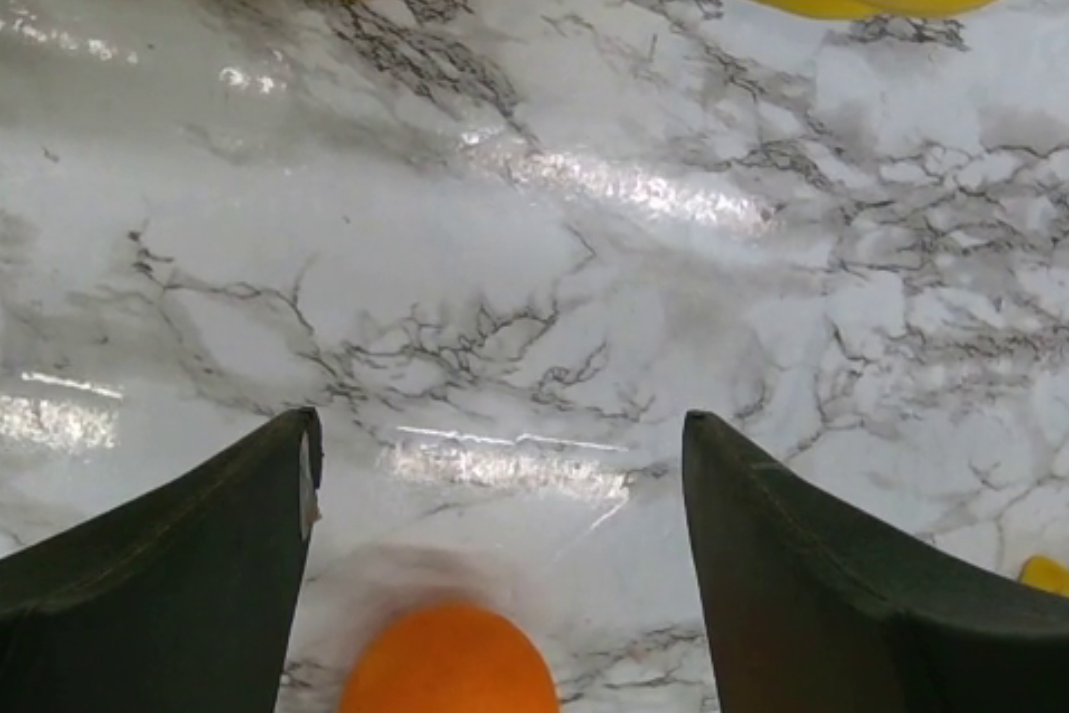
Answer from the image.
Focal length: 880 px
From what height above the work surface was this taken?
It's 30 centimetres up.
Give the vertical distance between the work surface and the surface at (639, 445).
It's 0 centimetres up.
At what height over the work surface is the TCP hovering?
I'd estimate 17 centimetres.
